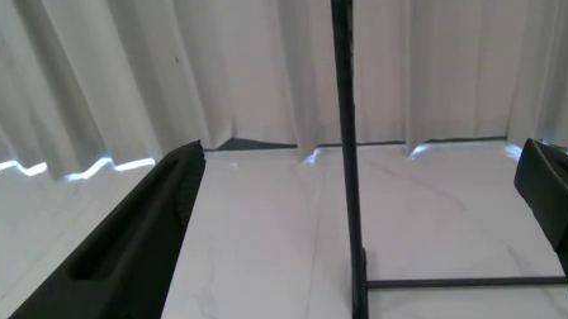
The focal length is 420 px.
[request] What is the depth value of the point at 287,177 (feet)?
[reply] 4.8 ft
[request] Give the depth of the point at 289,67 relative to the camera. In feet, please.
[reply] 4.6 ft
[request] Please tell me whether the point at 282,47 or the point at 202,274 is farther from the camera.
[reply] The point at 282,47
